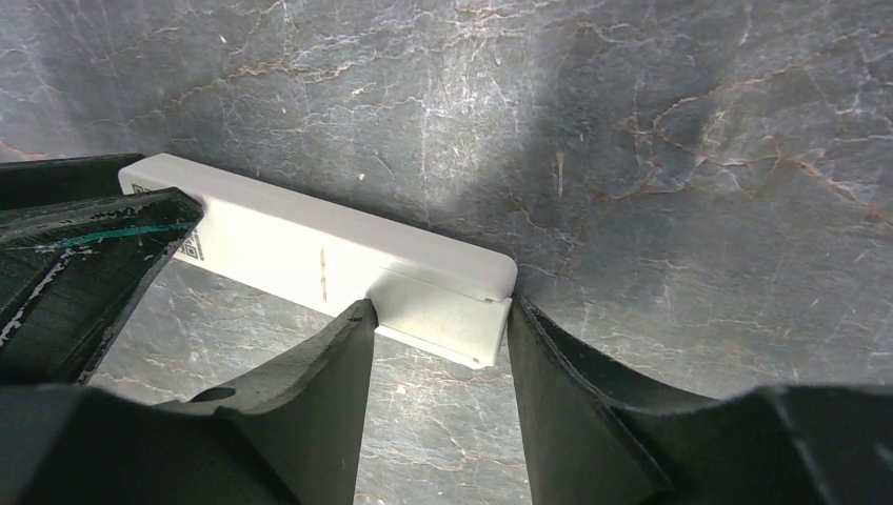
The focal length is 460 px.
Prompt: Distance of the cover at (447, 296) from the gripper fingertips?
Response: I'd put it at 13 millimeters.

